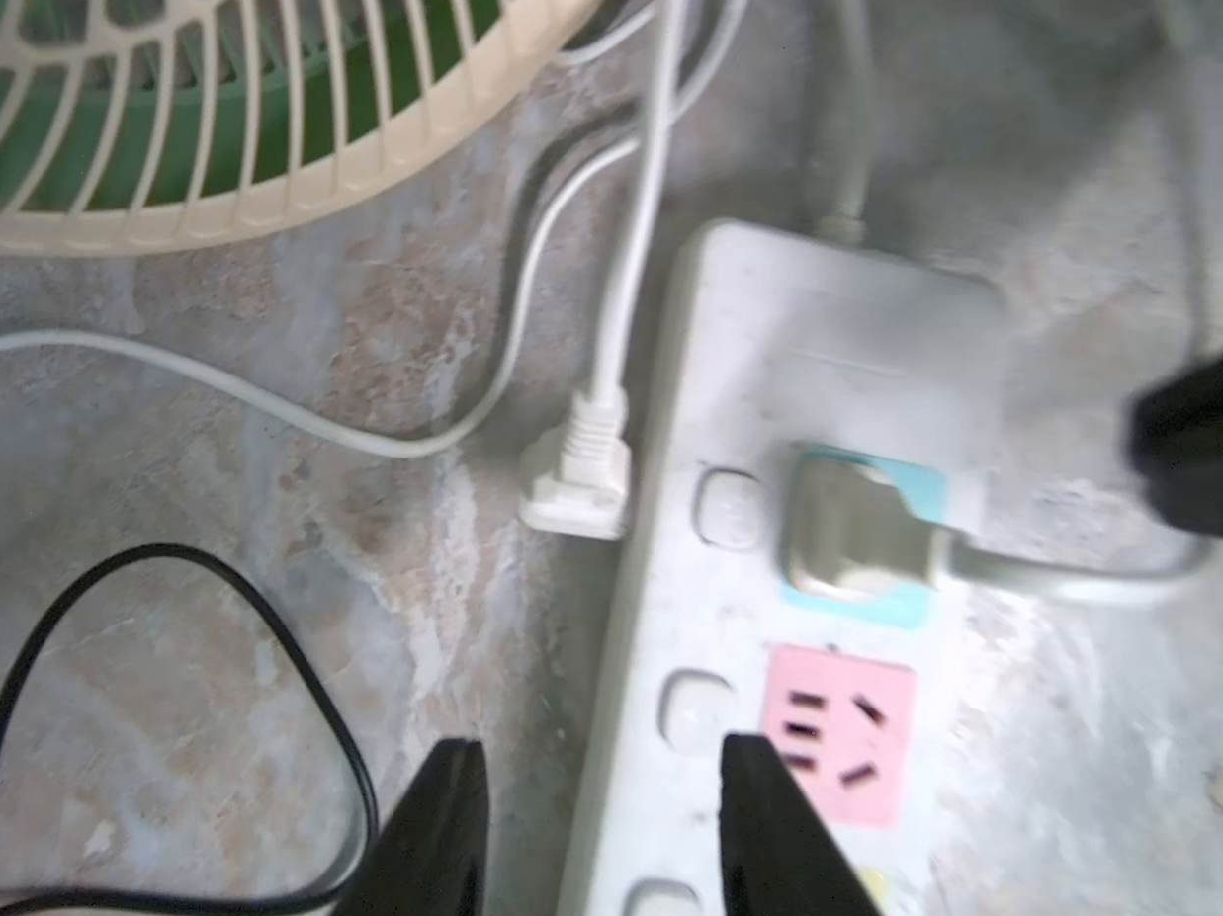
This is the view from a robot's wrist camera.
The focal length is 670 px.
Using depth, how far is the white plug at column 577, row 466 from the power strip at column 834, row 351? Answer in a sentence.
Going straight from the white plug at column 577, row 466 to the power strip at column 834, row 351 covers 6.2 centimeters.

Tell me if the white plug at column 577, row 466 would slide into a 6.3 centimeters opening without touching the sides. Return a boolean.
true

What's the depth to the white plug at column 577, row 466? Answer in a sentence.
Looking through the camera, the white plug at column 577, row 466 is about 14.8 centimeters away.

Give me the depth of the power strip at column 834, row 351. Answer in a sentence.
The range from the camera to the power strip at column 834, row 351 is 14.7 centimeters.

